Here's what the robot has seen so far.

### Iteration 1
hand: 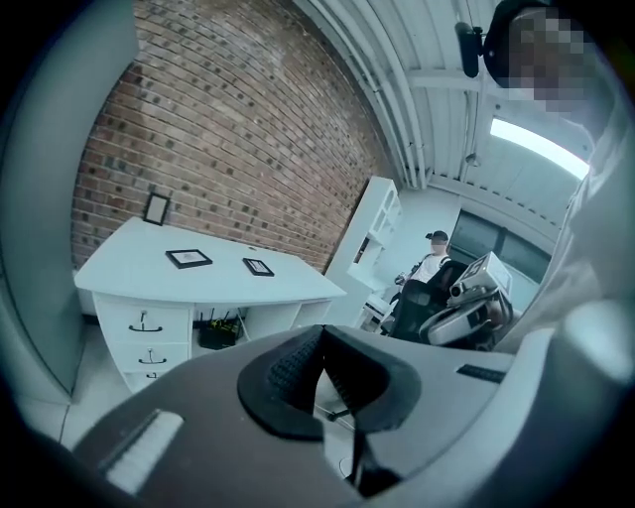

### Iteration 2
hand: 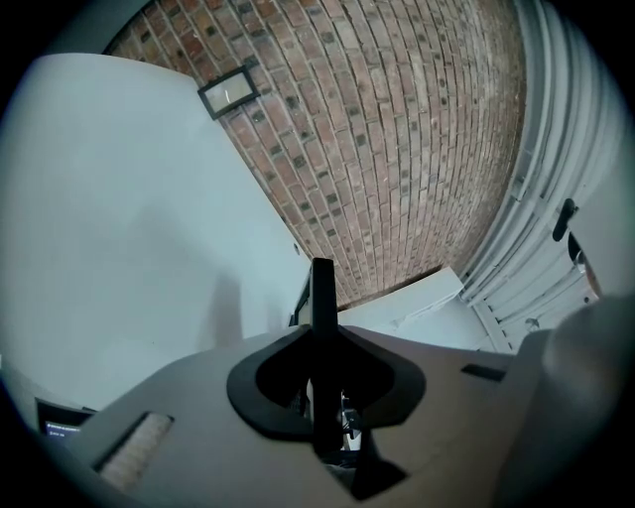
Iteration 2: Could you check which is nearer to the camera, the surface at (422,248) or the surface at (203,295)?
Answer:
I'd say the surface at (203,295).
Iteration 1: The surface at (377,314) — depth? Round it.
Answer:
1.4 metres from the camera.
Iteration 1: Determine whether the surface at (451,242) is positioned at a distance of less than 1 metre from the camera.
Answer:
no
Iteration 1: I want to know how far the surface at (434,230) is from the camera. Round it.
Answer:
The camera is 2.2 metres from the surface at (434,230).
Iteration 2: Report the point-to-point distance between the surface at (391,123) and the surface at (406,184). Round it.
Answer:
~0.3 metres
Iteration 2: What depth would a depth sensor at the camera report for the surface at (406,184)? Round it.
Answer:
I'd say 0.6 metres.
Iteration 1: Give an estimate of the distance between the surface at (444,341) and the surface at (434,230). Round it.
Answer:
About 2.8 metres.
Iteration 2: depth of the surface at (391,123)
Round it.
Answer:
It's roughly 0.4 metres from the lens.
